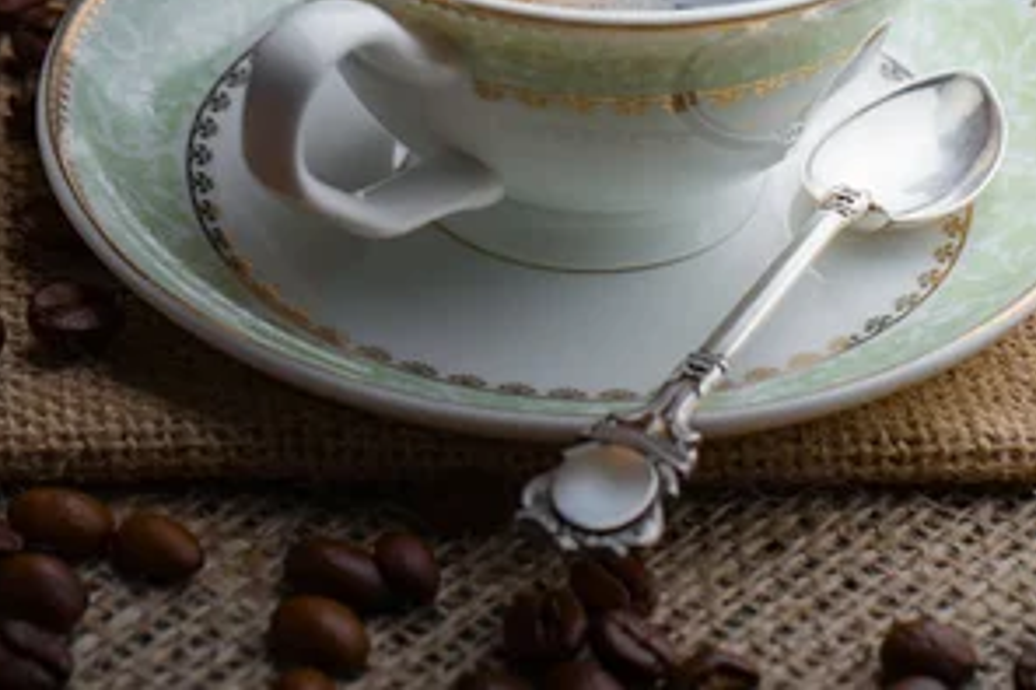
> Give me the range from the camera to the white coffee cup at <558, 71>.
494 mm
